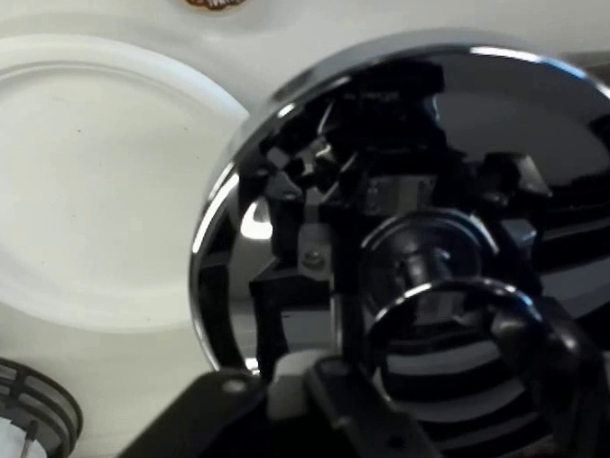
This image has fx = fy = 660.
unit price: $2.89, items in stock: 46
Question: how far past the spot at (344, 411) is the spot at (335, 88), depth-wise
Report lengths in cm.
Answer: about 5.8 cm

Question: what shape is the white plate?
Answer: round, maybe slightly oval

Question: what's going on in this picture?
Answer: a robot gripper is over a shiny, reflective round metal object with a knob-like part on top, next to a white plate on a pale surface.

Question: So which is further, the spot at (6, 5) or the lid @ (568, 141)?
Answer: the spot at (6, 5)

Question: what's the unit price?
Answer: $2.89

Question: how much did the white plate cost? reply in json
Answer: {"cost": null, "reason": "can't tell from the photo"}

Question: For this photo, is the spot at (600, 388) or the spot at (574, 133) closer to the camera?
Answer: the spot at (600, 388)

